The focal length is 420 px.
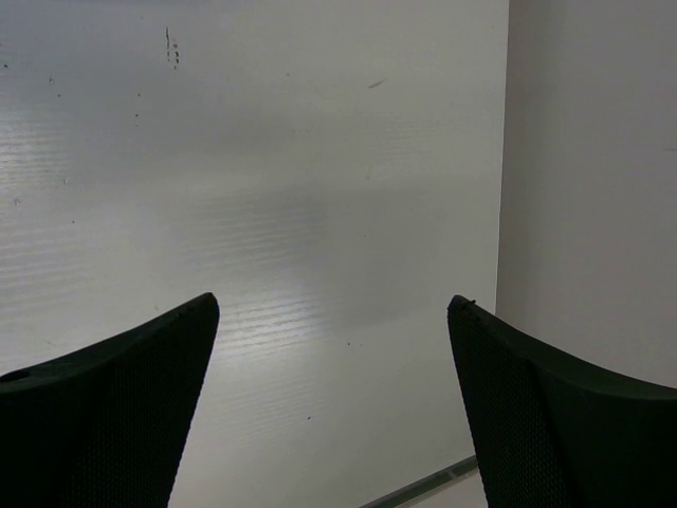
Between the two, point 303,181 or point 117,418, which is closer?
point 117,418

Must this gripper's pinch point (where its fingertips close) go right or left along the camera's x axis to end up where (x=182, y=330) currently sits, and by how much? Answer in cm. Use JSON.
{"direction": "left", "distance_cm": 4.1}

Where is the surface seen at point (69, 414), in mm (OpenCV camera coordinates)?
(-48, 28, 71)

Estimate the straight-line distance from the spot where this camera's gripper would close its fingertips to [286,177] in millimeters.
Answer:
122

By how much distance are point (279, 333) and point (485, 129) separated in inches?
8.26

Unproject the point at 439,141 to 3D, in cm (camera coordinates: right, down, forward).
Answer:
(6.5, -7.8, 29.3)

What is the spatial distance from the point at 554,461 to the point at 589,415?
1.6 centimetres

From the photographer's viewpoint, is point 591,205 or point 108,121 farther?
point 591,205

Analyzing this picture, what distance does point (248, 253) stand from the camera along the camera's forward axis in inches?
9.76

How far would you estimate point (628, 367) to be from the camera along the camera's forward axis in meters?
0.29

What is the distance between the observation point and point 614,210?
0.924 feet

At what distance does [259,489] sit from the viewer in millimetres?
285

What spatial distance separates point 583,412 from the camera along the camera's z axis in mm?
64

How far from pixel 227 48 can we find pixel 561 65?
234 mm

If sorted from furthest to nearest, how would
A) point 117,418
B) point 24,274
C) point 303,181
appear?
point 303,181
point 24,274
point 117,418

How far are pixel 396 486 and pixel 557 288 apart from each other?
0.690ft

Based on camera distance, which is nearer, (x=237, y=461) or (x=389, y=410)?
(x=237, y=461)

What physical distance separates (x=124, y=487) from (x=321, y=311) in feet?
0.63

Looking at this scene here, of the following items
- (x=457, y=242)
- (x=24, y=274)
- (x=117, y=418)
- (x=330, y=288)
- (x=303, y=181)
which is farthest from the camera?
(x=457, y=242)

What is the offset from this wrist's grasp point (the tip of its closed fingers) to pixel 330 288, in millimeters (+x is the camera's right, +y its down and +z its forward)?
(-6, 6, 129)

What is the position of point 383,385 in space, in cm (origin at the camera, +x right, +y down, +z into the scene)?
(2.7, 10.2, 31.5)

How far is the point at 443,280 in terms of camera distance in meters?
0.32

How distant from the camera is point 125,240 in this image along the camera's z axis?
0.22 metres

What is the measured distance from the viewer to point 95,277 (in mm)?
214

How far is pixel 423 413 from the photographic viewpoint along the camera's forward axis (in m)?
0.34

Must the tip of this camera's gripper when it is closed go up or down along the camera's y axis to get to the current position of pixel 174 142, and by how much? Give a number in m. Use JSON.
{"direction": "up", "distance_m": 0.076}

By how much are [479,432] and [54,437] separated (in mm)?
98
